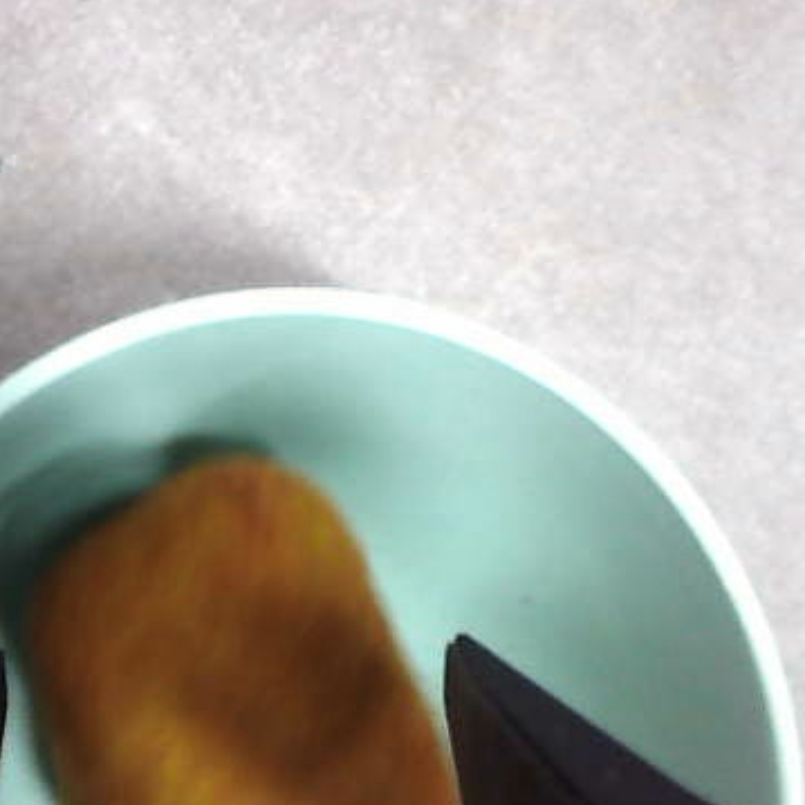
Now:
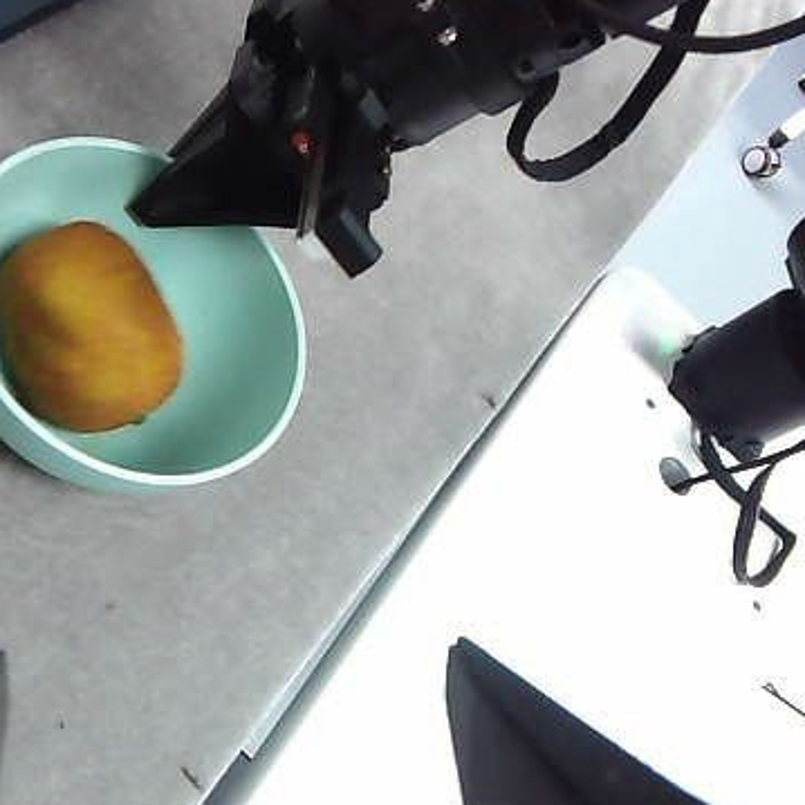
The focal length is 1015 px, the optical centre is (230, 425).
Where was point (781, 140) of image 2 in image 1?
out of view
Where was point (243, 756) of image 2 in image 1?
out of view
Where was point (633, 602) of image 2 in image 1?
out of view
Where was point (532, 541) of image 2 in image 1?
out of view
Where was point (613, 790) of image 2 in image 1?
on the gripper
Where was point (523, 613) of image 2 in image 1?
out of view
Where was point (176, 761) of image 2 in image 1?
out of view
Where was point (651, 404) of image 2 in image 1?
out of view
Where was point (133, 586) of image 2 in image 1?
out of view
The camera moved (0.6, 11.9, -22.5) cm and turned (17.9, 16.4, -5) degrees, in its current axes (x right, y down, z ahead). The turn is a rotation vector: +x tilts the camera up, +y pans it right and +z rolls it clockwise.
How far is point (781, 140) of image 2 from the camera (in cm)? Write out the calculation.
Same point in image 1: out of view, so can't triangulate
Estimated depth: about 216.6 cm
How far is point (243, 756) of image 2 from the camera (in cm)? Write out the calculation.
Same point in image 1: out of view, so can't triangulate
Estimated depth: about 33.9 cm
